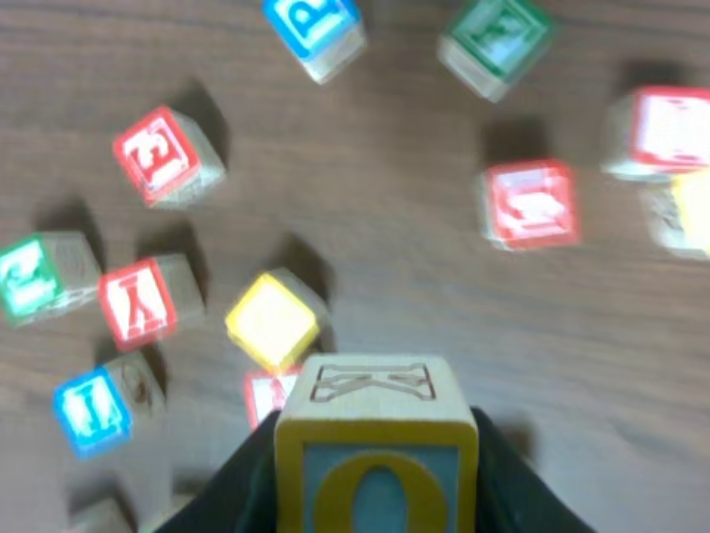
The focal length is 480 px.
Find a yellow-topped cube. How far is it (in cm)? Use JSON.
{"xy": [275, 320], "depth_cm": 20.6}
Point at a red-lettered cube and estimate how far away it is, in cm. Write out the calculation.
Pixel: (528, 208)
Endpoints: (523, 163), (534, 247)
Span in pixels = sqrt((534 - 523)^2 + (247 - 163)^2) = 85 px
Actual span: about 3.4 cm
Depth = focal length * actual span / span in pixels = 480 * 3.4 / 85 = 19.2 cm
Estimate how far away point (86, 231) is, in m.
0.241
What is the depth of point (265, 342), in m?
0.207
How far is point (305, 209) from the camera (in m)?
0.231
